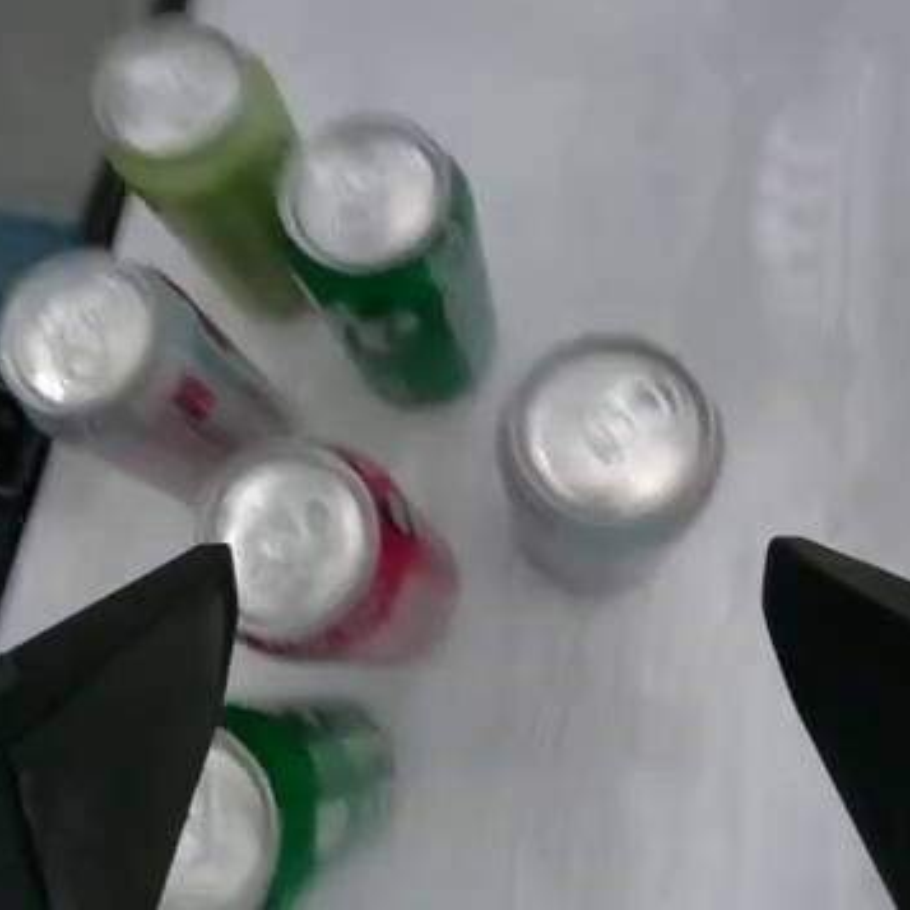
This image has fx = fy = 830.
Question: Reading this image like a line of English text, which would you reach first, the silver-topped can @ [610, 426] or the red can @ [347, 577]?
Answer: the red can

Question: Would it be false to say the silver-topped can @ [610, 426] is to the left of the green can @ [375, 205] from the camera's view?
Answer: yes

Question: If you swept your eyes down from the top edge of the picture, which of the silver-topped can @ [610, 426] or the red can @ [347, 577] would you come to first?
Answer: the silver-topped can

